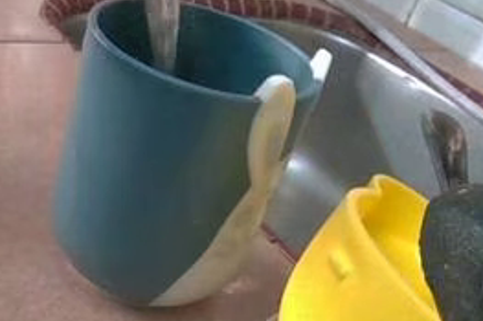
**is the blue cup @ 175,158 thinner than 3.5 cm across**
no

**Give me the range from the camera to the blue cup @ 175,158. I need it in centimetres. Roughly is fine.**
Around 23 cm.

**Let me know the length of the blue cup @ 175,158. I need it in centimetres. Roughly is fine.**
It's about 12 cm long.

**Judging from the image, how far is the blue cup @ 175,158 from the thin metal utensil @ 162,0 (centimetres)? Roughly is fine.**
Roughly 7 cm.

